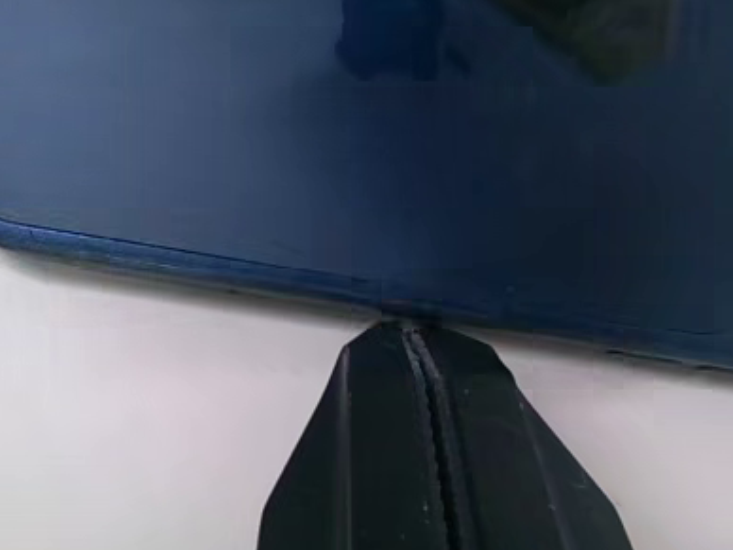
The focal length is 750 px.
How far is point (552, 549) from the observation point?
0.194 ft

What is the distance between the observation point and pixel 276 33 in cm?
9.7

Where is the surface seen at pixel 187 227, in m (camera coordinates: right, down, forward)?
(-0.022, -0.006, 0.092)

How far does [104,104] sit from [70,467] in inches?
1.91

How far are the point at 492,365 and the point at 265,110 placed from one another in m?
0.044

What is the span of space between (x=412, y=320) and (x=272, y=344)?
0.069 ft

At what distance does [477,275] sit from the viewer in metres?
0.094

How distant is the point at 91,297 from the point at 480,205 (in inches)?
2.16

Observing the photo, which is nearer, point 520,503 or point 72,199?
point 520,503

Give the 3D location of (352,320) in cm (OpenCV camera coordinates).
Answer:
(-0.2, 0.6, 10.1)

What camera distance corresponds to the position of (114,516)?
98 mm

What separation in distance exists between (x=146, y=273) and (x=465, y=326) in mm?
42

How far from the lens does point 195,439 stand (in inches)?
3.97

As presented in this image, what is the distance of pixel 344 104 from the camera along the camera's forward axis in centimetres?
9.7

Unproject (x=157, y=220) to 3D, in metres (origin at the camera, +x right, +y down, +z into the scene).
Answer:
(-0.026, -0.007, 0.092)

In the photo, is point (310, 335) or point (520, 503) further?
point (310, 335)

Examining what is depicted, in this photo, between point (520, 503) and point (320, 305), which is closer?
point (520, 503)

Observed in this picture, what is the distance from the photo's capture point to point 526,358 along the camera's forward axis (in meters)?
0.102

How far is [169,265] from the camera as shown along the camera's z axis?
0.094m

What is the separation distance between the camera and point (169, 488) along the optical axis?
99 millimetres
